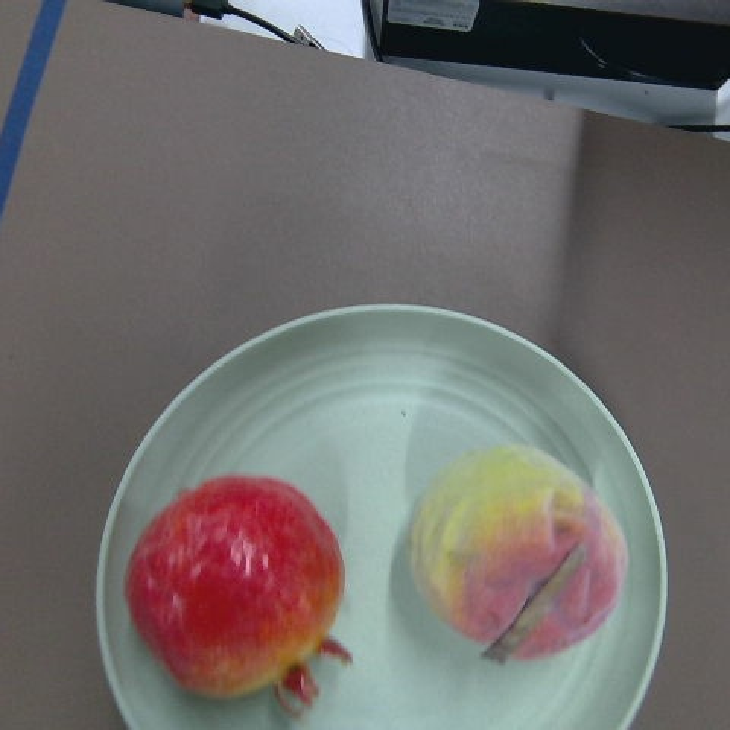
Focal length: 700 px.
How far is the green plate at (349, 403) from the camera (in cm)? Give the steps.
Real size ≈ 22.4 cm
Edges: (108, 517), (657, 517)
Size in the image = 657 − 108 = 549 px
Depth = focal length × real size / size in the image = 700 × 22.4 / 549 = 28.6 cm
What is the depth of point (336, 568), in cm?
26.4
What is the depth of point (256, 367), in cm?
29.2
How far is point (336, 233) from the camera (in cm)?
32.5
